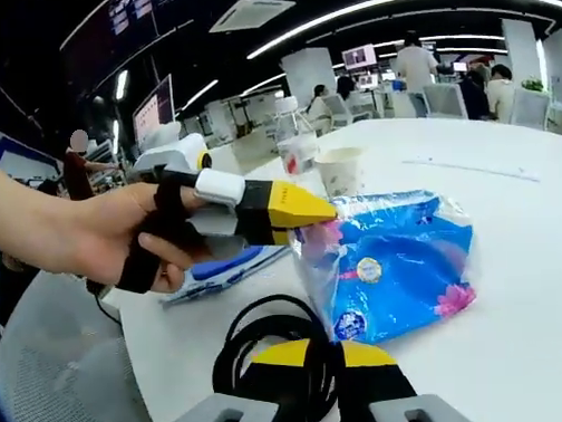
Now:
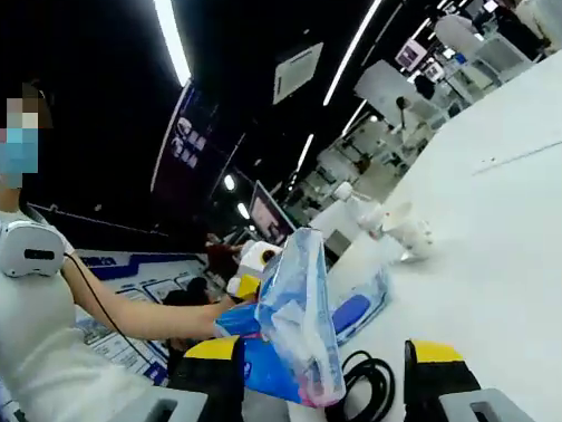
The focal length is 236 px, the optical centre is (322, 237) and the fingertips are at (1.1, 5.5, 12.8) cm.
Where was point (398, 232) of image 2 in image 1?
[336, 170]
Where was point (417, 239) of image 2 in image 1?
[352, 186]
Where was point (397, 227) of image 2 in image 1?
[340, 162]
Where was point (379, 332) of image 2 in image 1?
[275, 281]
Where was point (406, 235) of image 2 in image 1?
[345, 176]
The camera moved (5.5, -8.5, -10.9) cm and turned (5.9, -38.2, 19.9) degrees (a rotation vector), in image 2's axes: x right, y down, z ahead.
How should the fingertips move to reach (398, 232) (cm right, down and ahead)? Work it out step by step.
Match in image 1: (336, 170)
Lens distortion: small
Without the rotation = (336, 170) rotated by (-5.9, 38.2, -19.9) degrees = (493, 148)
Disparity in x = 493 - 398 = 95 px
Pixels from centre = 493 - 322 = 171 px
Depth = (focal length * move right - pixels from centre * move ahead) / disparity = (236 * 5.5 - 171 * (-10.9)) / 95 = (1298 - (-1863.9)) / 95 = 3161.9 / 95 = 33.3 cm
Right of the camera: about 11.2 cm
Down from the camera: about -0.7 cm
From the fingertips = (right, down, depth) - fingertips = (11.2, -0.7, 33.3) - (1.1, 5.5, 12.8) = (10.1, -6.2, 20.5) cm
Would the fingertips close on that exact spot? no
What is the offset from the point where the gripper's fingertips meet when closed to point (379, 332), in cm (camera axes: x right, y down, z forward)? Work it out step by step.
Match in image 1: (275, 281)
Lens distortion: small
Without the rotation = (275, 281) rotated by (-5.9, 38.2, -19.9) degrees = (467, 299)
Disparity in x = 467 - 379 = 88 px
Pixels from centre = 467 - 322 = 145 px
Depth = (focal length * move right - pixels from centre * move ahead) / disparity = (236 * 5.5 - 145 * (-10.9)) / 88 = (1298 - (-1580.5)) / 88 = 2878.5 / 88 = 32.7 cm
Right of the camera: about 8.6 cm
Down from the camera: about 14.3 cm
From the fingertips = (right, down, depth) - fingertips = (8.6, 14.3, 32.7) - (1.1, 5.5, 12.8) = (7.5, 8.8, 19.9) cm
Would the fingertips close on that exact spot? no
